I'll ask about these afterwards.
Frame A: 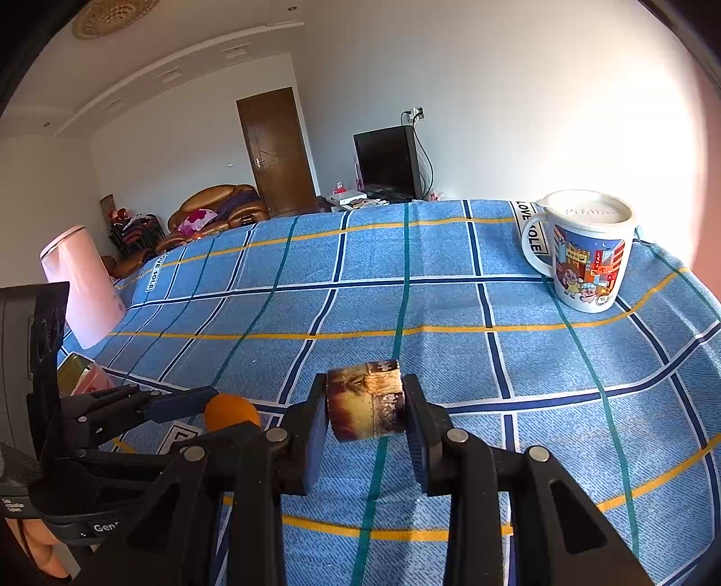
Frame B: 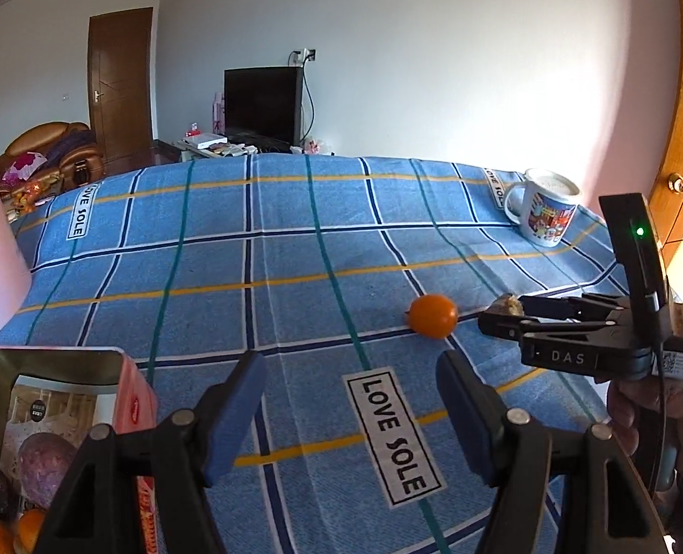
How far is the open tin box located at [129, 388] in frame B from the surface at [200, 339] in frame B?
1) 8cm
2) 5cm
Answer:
1)
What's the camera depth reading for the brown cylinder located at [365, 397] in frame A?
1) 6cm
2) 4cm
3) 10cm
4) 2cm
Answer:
3)
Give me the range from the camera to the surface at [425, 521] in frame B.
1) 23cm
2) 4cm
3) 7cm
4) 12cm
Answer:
4)
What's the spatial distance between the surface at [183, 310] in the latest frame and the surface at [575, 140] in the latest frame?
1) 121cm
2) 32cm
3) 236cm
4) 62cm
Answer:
1)
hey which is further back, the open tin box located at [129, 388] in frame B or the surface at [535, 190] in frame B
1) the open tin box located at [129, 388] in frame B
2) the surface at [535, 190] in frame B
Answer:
2)
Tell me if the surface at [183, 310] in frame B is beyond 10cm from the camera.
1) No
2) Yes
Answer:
2)
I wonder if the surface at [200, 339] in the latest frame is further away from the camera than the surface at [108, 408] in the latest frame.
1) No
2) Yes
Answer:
2)
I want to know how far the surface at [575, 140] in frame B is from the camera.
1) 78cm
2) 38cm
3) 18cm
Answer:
1)
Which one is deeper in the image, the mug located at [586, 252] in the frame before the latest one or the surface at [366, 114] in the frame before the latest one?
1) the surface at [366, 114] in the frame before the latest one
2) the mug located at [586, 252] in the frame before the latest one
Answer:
1)
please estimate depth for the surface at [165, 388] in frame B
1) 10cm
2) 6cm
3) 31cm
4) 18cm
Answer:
4)
